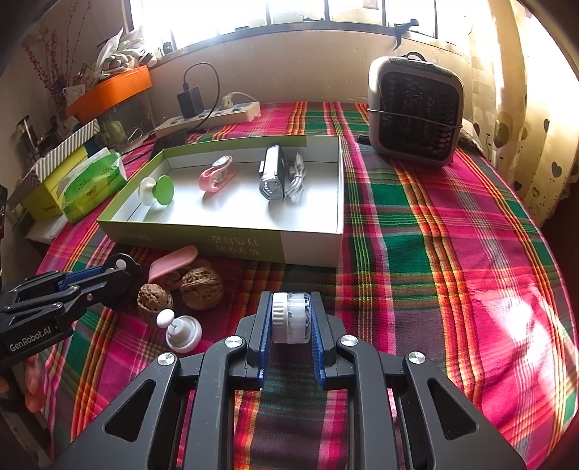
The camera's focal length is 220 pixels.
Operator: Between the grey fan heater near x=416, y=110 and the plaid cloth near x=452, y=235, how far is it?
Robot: 14.2 cm
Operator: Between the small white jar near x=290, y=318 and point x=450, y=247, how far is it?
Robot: 15.0 cm
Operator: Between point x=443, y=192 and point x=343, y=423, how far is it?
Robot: 23.9 cm
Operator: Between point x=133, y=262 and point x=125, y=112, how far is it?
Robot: 54.7 cm
